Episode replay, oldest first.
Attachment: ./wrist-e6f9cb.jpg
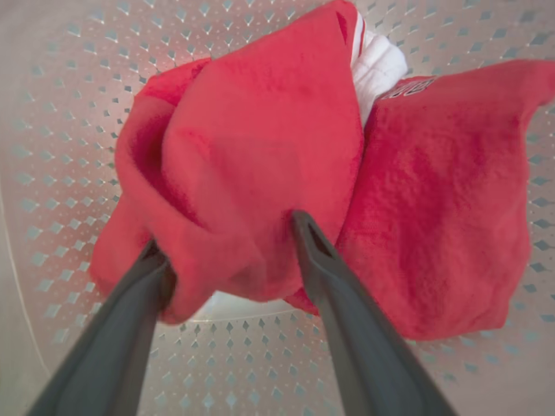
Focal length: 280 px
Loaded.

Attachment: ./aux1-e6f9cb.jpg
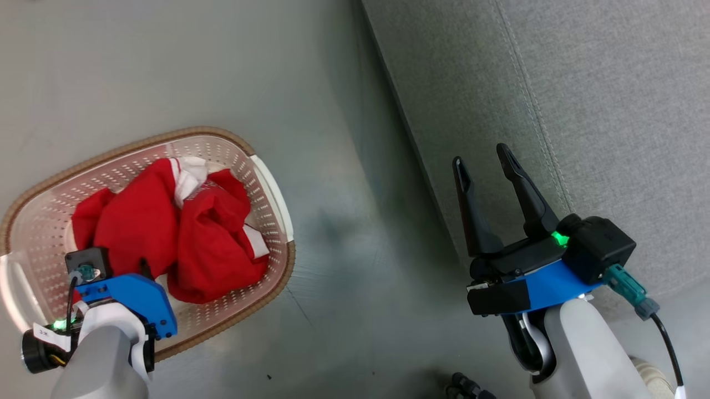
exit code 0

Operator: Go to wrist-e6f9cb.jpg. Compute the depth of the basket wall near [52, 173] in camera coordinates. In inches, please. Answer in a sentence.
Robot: That's 5.6 in.
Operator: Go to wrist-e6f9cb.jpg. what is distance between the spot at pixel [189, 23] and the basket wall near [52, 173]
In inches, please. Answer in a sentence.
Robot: It comes to 4.4 in.
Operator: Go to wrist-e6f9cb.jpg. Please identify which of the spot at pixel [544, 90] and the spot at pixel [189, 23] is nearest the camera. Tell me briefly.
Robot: The spot at pixel [544, 90], it seems.
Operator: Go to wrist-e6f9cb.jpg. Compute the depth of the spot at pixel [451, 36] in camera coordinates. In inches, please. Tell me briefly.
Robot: 6.6 in or so.
